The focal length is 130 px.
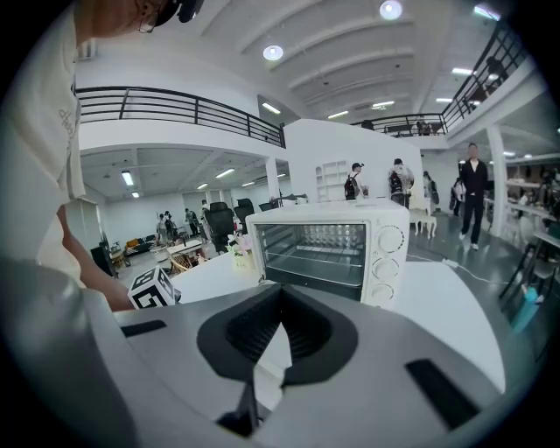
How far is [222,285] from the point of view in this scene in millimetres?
488

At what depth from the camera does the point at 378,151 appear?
2749mm

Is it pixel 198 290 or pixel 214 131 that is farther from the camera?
pixel 214 131

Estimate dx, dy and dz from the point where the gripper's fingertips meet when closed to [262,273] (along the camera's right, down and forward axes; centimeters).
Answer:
(-5.9, 12.9, 33.6)

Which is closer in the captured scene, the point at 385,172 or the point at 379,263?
the point at 379,263

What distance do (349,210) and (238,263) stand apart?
52.6cm

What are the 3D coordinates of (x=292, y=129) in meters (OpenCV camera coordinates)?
(0.369, -3.068, 3.888)

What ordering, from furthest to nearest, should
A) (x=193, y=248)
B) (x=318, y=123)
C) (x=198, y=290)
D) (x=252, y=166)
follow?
(x=252, y=166) → (x=318, y=123) → (x=193, y=248) → (x=198, y=290)

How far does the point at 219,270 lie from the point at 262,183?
6.756m

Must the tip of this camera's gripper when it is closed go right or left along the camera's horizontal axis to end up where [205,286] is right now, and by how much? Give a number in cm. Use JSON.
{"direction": "left", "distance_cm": 31.9}

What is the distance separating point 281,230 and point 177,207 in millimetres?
6801

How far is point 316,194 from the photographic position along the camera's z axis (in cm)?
387.2

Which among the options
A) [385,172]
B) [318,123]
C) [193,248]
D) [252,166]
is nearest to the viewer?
[193,248]

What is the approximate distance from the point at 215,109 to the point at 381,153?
14.072 ft

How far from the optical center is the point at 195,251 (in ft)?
7.453

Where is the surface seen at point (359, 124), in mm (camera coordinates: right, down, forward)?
(3199, -4006, 4257)

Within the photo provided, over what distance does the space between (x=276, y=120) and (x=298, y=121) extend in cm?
288.8

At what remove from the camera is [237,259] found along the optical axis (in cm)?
58.0

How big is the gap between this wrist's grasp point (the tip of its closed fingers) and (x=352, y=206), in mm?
275

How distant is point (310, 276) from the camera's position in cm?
34.8

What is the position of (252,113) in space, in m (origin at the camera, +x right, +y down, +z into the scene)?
(-0.932, -3.462, 3.469)

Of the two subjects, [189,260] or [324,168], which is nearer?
[189,260]

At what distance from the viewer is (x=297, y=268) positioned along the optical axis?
390 millimetres

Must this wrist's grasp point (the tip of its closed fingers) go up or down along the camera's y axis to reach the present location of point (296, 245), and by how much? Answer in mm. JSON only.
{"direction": "down", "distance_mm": 55}

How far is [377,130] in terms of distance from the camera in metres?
3.856

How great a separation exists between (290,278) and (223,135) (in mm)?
3232

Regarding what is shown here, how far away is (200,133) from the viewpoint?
6.820ft
